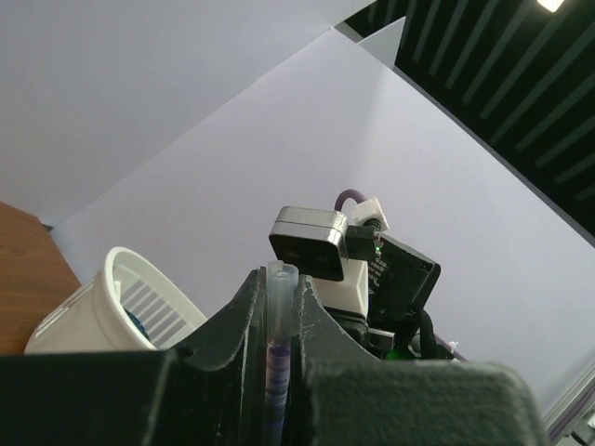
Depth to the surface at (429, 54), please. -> 11.7 ft
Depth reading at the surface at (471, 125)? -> 12.0 ft
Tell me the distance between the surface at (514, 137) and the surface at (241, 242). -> 11.9 ft
